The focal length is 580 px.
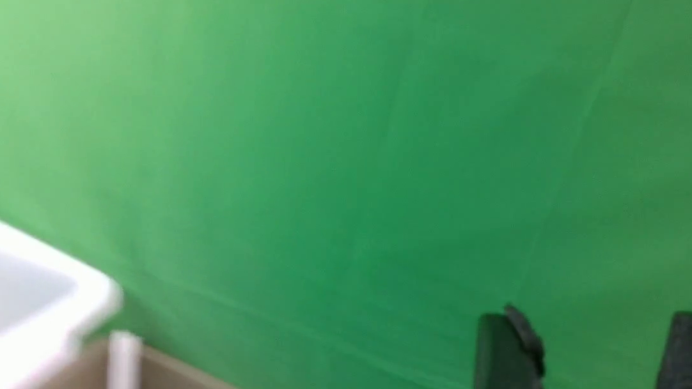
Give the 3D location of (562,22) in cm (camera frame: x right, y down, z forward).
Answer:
(13.9, -11.1, 37.0)

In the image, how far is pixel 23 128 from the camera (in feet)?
1.883

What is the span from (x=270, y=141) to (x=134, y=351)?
272 millimetres

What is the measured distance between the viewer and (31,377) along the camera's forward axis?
1.554 feet

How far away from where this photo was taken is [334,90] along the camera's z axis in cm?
44.5

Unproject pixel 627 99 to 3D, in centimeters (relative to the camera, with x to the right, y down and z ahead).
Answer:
(18.2, -6.1, 36.9)

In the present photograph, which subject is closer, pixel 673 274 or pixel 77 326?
pixel 673 274

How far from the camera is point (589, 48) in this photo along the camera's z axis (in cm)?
36.8

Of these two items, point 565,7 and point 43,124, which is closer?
point 565,7

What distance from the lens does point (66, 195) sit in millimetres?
585

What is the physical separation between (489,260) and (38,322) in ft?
1.359

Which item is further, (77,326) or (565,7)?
(77,326)

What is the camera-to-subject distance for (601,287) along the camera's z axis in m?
0.417

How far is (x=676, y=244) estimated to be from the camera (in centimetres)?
38.8

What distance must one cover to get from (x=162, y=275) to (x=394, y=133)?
285 millimetres

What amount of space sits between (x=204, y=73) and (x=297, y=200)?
0.127 m

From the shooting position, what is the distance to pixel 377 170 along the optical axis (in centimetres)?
45.4

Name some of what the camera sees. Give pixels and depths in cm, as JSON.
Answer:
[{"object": "white tub", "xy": [22, 295], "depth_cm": 58.6}]
